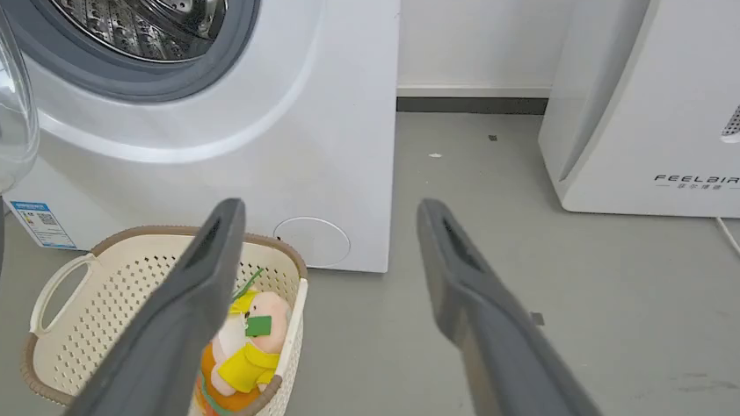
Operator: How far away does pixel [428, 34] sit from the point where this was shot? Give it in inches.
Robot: 35.9
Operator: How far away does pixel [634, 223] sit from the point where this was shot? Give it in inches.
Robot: 31.0
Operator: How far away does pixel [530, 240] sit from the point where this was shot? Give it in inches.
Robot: 30.1
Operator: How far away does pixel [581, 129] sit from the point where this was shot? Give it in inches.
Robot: 28.1
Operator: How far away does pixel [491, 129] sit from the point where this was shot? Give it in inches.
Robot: 39.3
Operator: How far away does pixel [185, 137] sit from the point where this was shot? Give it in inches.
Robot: 20.7
